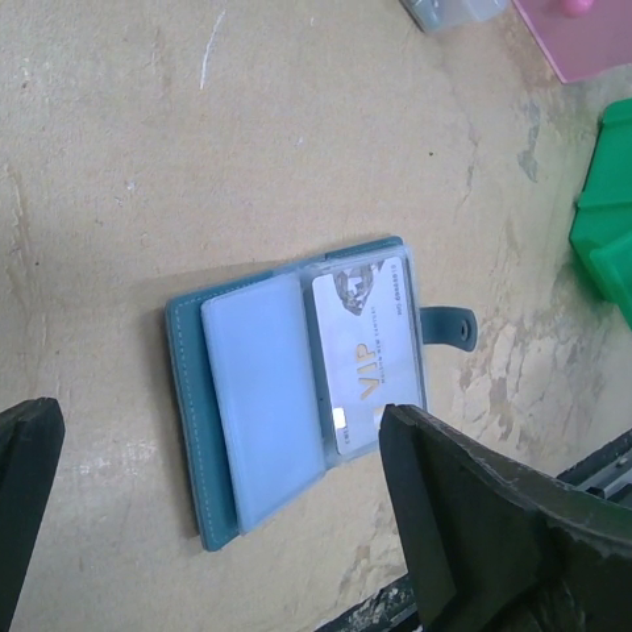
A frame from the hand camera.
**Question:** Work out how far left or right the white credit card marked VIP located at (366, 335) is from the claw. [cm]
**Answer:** right 6.4

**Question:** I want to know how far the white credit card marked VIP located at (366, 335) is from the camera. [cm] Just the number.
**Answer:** 27.1

